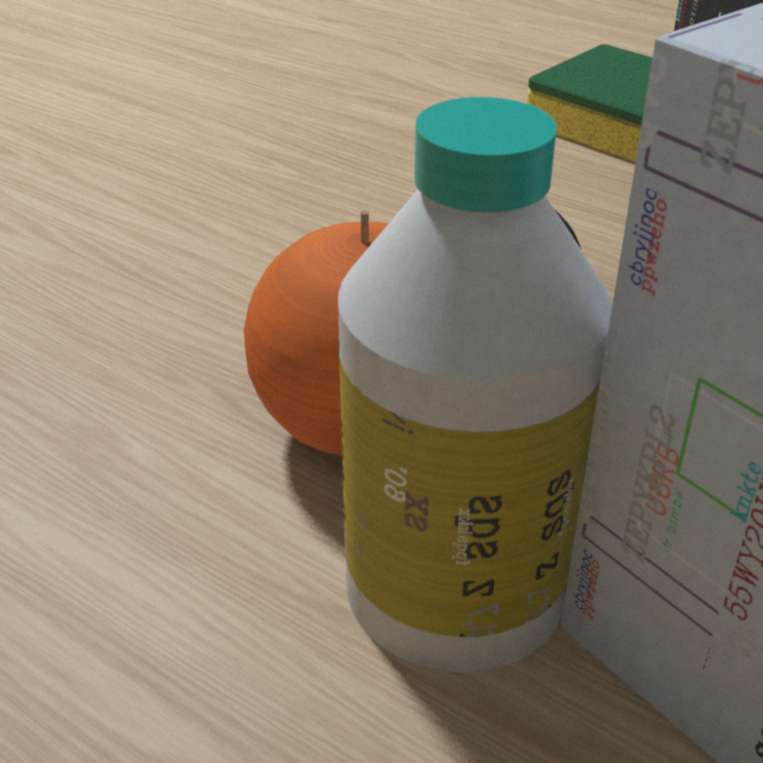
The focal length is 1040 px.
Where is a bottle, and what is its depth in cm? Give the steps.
Position in the image: (468, 396)
Opposite edges: (339, 362), (595, 404)
Span in pixels = sqrt((595 - 339)^2 + (404 - 362)^2) = 259 px
Physical span ≈ 6.1 cm
Depth = focal length * physical span / span in pixels = 1040 * 6.1 / 259 = 24.5 cm
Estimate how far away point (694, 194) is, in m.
0.20
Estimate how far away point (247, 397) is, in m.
0.38
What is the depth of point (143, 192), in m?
0.51
